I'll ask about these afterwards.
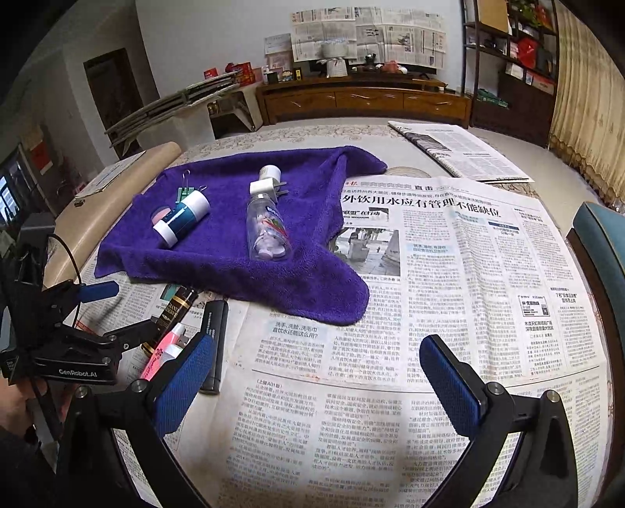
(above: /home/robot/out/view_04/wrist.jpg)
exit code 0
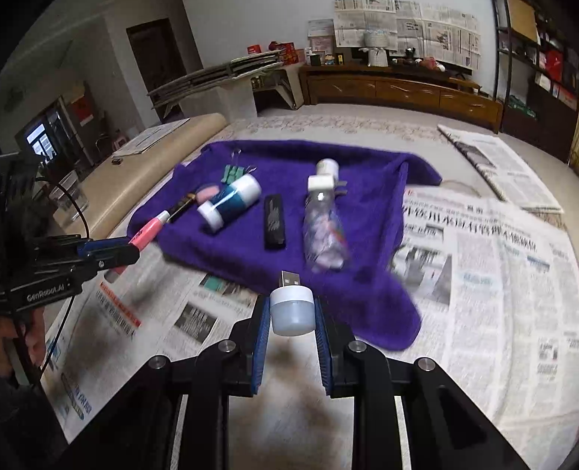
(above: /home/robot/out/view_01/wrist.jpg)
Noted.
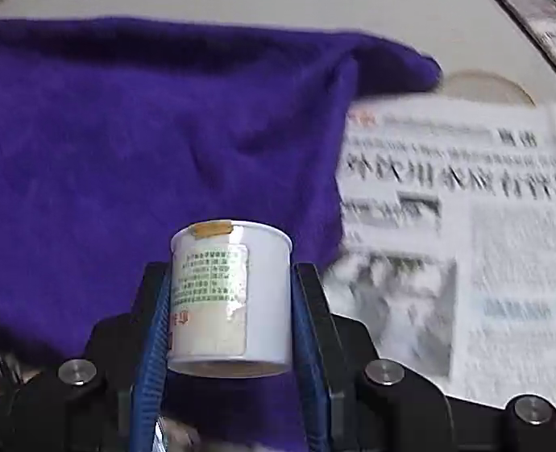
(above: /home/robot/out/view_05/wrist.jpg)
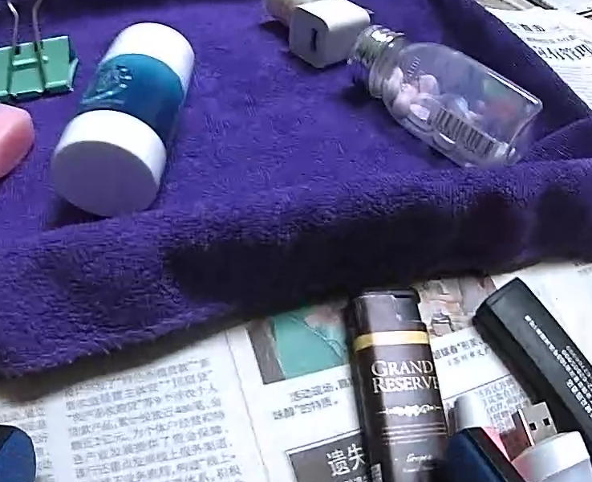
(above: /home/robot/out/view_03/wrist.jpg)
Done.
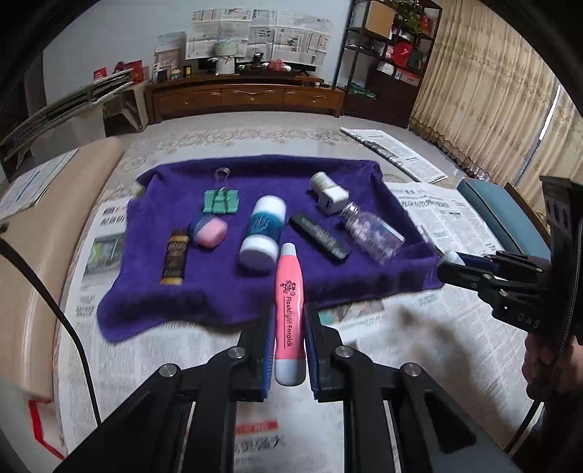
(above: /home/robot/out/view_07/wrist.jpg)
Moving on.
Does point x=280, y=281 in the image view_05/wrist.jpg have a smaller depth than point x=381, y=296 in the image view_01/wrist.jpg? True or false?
True.
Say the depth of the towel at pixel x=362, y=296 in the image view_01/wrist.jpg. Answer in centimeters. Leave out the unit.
15
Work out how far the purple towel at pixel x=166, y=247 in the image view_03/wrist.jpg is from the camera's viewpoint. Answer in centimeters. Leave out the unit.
12
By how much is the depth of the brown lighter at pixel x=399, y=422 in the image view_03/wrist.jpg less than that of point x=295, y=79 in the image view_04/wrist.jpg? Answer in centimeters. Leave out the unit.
145
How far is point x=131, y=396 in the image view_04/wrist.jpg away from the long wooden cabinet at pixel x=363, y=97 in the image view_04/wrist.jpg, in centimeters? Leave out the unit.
213
